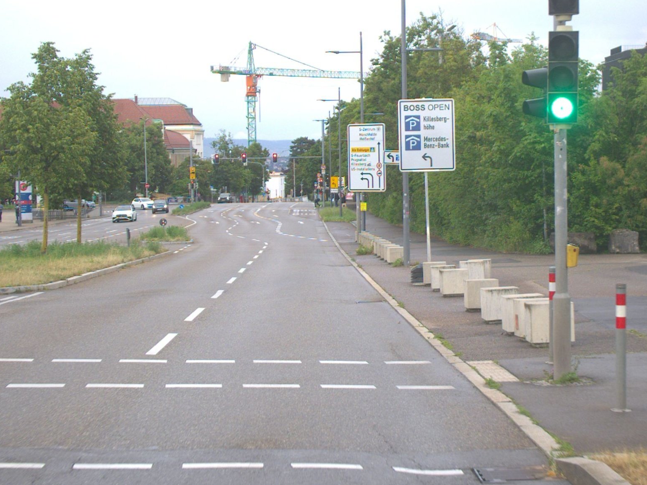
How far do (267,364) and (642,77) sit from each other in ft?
118

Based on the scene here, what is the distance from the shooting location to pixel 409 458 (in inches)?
370

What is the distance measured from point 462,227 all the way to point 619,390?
160 feet

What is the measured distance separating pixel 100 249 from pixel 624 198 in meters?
16.3

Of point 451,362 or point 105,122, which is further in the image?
point 105,122

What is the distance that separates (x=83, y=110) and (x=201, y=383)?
107ft

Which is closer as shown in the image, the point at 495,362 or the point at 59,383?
the point at 59,383

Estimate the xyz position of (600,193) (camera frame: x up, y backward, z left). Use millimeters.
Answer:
(1529, -45619, -8794)

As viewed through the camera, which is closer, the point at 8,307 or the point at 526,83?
the point at 8,307

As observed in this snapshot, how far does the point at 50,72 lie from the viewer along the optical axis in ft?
147

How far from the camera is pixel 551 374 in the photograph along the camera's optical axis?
14.0m

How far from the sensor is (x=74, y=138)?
43.7m

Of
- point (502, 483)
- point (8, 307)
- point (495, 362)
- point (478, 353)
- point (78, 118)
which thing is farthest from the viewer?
point (78, 118)

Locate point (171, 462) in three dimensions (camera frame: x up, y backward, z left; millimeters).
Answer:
(-1373, -9042, 957)

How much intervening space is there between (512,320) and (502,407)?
884 centimetres

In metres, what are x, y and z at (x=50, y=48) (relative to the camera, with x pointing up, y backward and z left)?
(6.00, -44.73, 8.52)

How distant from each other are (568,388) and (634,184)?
3378 centimetres

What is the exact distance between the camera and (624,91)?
152 feet

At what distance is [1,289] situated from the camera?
87.3 ft

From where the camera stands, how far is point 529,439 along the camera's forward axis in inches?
400

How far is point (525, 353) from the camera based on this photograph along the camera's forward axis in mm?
15852

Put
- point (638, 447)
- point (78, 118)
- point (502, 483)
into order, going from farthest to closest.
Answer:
point (78, 118)
point (638, 447)
point (502, 483)

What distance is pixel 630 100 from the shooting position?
159 feet
